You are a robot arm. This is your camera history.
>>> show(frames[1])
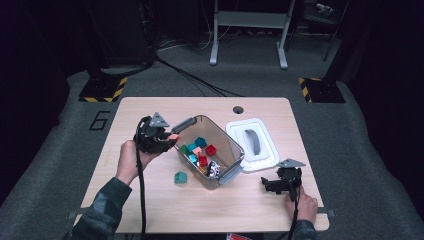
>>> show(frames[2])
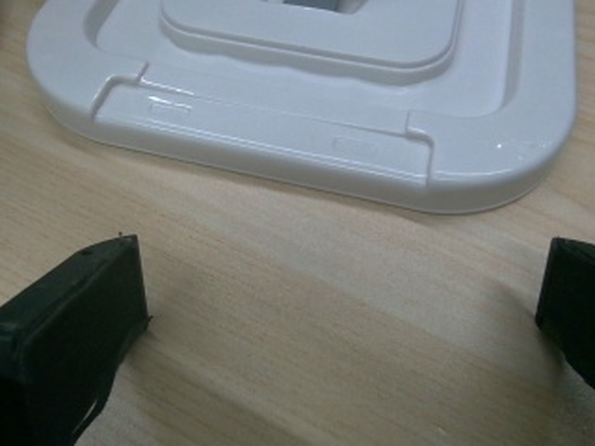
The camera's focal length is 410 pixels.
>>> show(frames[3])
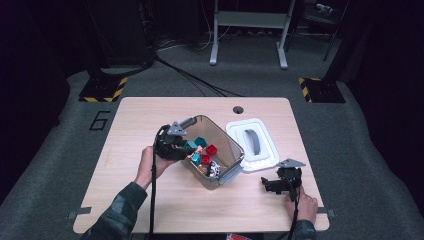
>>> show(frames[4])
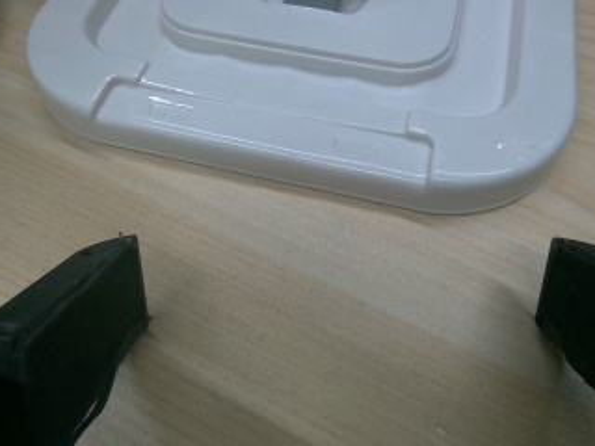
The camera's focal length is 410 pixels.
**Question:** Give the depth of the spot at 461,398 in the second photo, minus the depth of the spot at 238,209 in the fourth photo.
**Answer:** -2.3 centimetres

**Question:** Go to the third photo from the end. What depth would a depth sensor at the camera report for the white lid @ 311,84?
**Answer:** 12.4 centimetres

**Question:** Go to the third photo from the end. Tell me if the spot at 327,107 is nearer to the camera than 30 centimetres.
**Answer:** yes

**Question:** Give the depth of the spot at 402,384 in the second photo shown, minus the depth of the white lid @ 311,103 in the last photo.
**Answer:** -2.9 centimetres

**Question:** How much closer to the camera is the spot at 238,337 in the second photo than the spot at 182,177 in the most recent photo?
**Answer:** 2.1 centimetres

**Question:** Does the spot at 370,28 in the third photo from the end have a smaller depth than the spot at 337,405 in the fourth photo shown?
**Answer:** no

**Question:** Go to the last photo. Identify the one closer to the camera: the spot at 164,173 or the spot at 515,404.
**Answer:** the spot at 515,404

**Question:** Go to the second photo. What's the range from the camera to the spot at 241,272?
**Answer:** 10.3 centimetres

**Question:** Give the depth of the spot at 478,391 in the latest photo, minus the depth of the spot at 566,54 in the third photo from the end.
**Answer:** -3.1 centimetres

